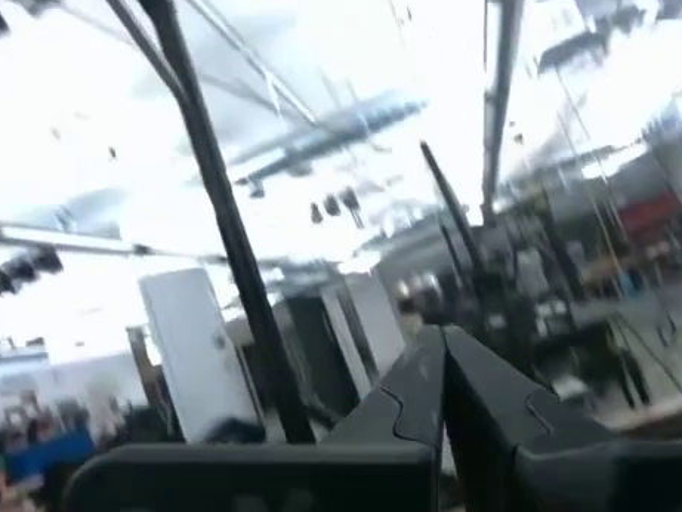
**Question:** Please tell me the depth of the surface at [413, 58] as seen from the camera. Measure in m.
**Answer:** 3.44

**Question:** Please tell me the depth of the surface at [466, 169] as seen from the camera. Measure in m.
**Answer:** 4.22

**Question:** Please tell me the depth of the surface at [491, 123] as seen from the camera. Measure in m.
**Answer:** 3.83

